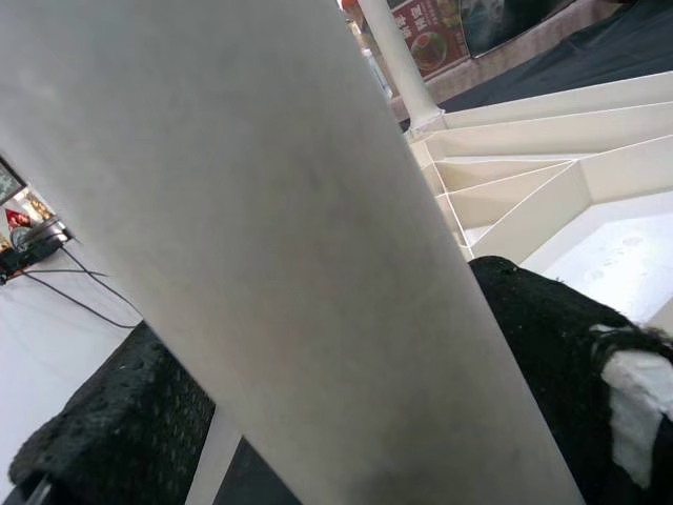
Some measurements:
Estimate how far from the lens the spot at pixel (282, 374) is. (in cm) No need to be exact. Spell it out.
six centimetres
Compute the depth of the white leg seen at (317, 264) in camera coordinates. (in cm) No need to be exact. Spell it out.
six centimetres
